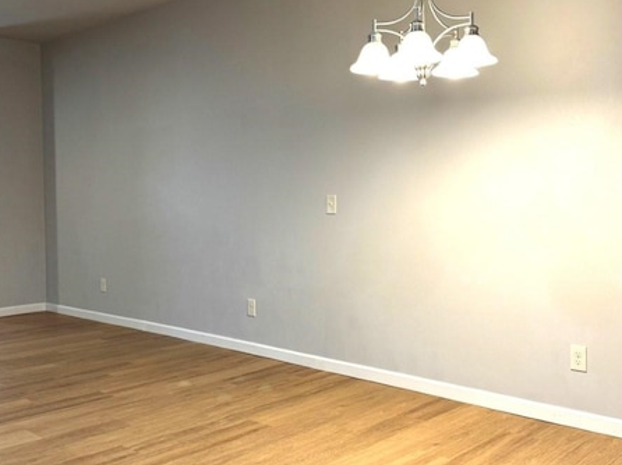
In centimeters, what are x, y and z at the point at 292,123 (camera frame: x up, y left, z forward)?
(73, 12, 434)

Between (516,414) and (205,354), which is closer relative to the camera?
(516,414)

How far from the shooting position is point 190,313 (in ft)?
16.8

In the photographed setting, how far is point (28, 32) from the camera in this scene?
6.02 meters

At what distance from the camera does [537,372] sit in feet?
10.7

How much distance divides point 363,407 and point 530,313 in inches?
39.5

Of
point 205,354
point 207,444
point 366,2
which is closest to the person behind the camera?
point 207,444

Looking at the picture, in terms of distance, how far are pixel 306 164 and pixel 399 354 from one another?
53.6 inches

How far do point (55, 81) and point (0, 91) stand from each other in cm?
49

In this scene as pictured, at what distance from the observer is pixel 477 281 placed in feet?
11.4

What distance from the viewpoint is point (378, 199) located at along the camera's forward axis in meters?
3.89

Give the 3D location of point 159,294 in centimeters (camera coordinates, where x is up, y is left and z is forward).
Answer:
(-51, 124, 539)

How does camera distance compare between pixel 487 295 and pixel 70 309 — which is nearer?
pixel 487 295

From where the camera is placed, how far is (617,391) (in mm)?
3024

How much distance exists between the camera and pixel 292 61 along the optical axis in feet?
14.2

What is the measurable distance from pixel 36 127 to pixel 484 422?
5.23 meters

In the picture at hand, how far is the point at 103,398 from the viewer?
3.68 meters

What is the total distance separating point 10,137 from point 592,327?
18.0 feet

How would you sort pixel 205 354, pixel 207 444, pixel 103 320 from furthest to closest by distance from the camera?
pixel 103 320 → pixel 205 354 → pixel 207 444

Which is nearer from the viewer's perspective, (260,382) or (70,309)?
(260,382)

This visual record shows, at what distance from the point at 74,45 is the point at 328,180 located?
333 centimetres

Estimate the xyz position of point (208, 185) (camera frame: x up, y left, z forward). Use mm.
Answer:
(352, 771, 4930)

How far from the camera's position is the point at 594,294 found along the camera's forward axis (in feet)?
10.1
